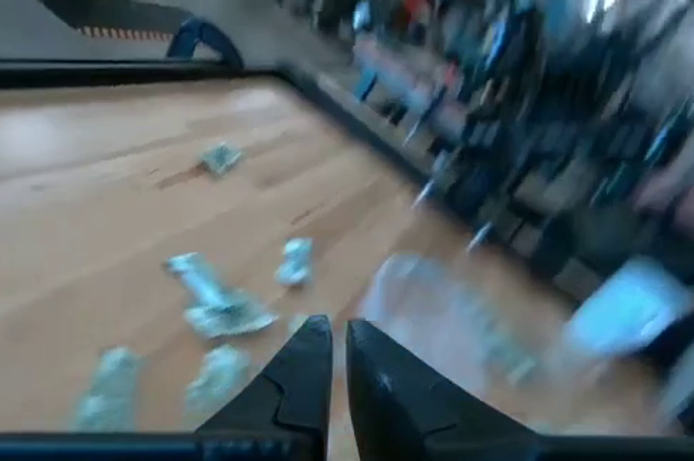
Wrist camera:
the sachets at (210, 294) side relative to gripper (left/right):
left
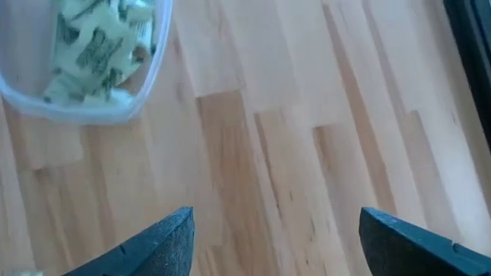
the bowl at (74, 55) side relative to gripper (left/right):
left
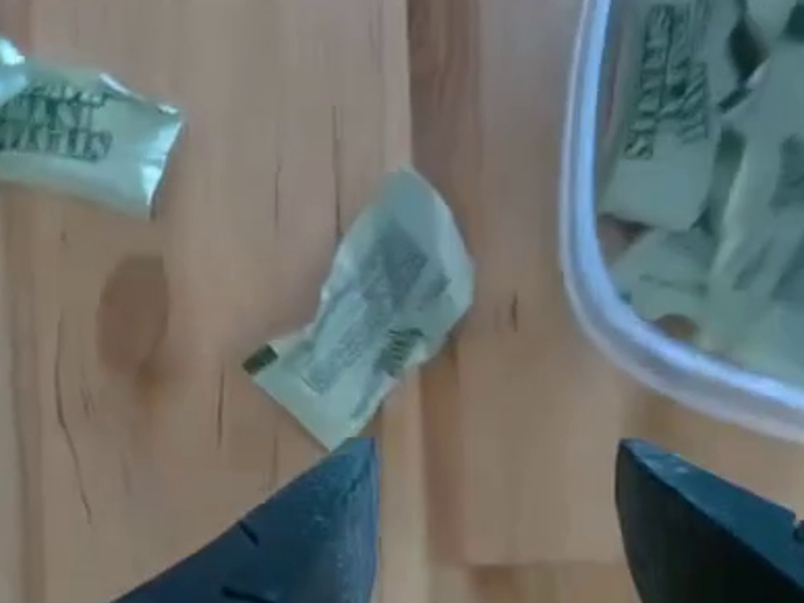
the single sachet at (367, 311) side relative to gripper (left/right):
left
